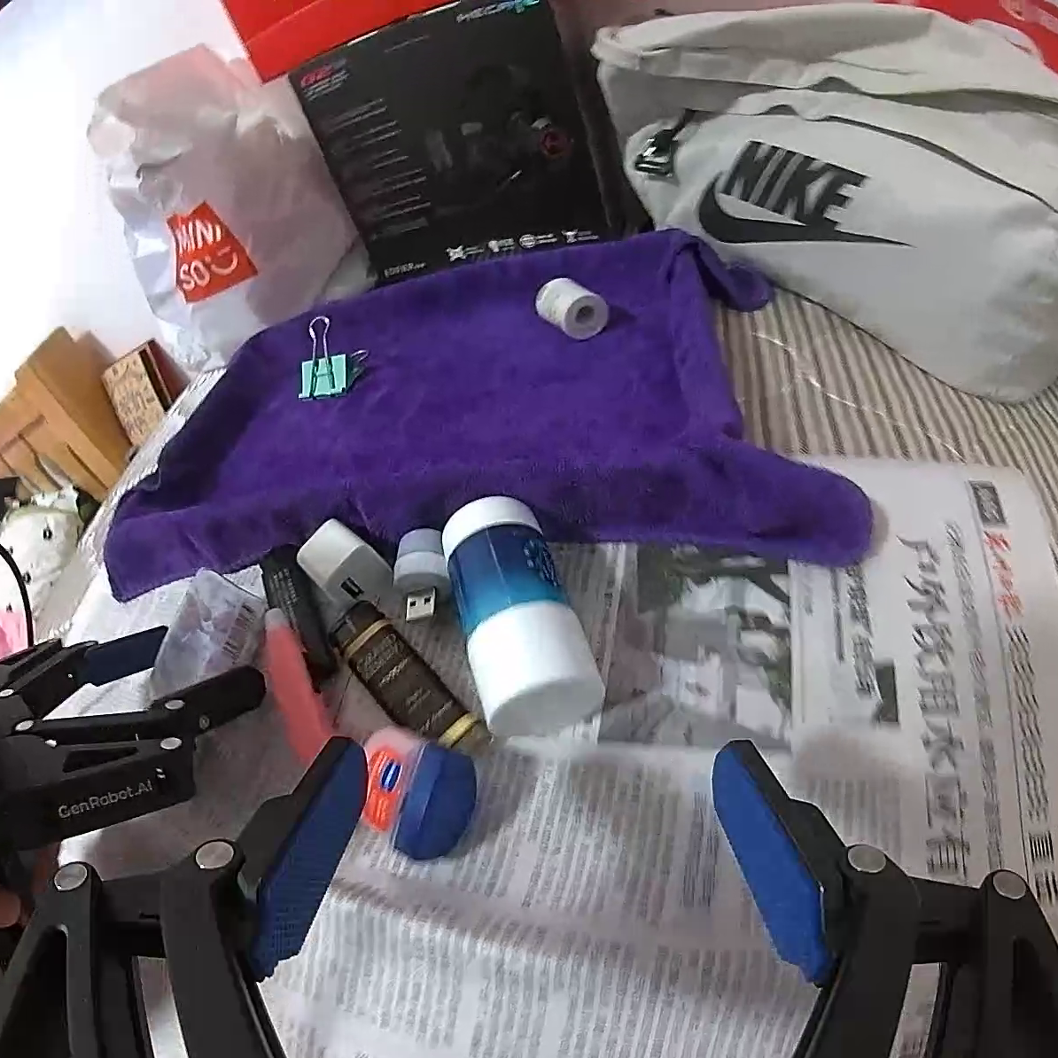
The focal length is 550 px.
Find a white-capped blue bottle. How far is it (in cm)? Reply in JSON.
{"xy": [531, 657], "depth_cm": 14.7}
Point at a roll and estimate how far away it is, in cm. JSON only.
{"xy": [575, 309], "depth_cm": 26.2}
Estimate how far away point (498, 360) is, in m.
0.286
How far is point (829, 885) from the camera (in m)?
0.064
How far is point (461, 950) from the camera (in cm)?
12.9
